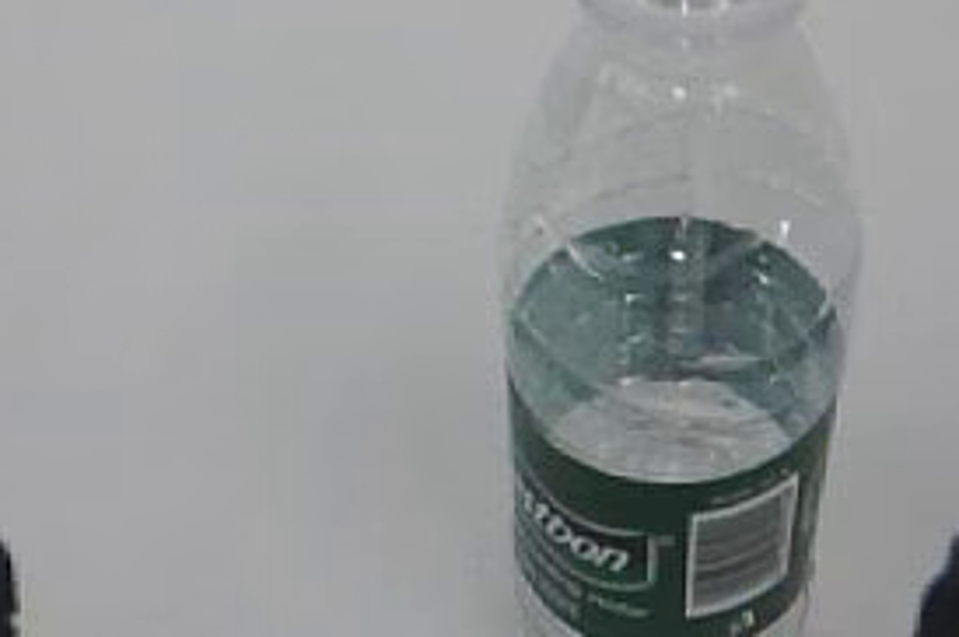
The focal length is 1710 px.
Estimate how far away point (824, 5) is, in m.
0.495
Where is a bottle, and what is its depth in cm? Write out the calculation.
Pixel: (684, 323)
Endpoints: (507, 254), (856, 271)
Apparent span = sqrt((856 - 507)**2 + (271 - 254)**2) = 349 px
Real span ~ 5.5 cm
Distance = focal length * real span / apparent span = 1710 * 5.5 / 349 = 26.9 cm
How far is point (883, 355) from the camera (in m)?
0.396
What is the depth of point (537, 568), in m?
0.322
